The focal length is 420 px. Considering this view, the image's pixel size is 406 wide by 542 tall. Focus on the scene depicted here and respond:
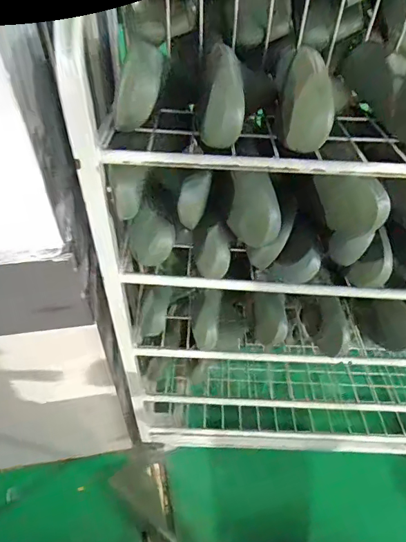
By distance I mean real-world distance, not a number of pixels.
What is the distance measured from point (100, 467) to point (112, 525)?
0.17m

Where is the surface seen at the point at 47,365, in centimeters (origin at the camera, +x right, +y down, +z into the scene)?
(-32.0, 19.3, 86.9)

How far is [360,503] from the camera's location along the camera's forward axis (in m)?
1.42

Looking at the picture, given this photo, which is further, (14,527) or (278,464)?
(278,464)

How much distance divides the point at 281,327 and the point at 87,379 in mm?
487

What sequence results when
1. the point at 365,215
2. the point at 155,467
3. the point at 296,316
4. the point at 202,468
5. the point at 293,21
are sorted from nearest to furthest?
the point at 365,215, the point at 293,21, the point at 296,316, the point at 155,467, the point at 202,468

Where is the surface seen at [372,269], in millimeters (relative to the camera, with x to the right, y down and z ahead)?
(263, -2, 657)

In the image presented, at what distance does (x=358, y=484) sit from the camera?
1.44 m

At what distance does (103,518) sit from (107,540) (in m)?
0.06

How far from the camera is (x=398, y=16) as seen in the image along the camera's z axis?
64.8cm

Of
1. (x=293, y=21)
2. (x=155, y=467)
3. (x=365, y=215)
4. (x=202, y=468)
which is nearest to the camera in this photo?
(x=365, y=215)

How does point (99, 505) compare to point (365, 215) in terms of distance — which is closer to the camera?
point (365, 215)

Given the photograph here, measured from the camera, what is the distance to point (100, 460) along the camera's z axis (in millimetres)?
1377

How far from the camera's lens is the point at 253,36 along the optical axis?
2.234 feet

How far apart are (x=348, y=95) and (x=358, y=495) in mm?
1307

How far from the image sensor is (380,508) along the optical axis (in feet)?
4.63

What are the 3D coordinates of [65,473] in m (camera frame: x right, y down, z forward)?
(-0.449, 0.659, 1.382)

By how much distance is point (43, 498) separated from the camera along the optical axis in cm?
136.9

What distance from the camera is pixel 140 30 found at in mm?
684

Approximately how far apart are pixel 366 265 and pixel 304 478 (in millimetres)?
1091

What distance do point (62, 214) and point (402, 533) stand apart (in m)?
1.47

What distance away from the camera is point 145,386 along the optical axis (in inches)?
41.02
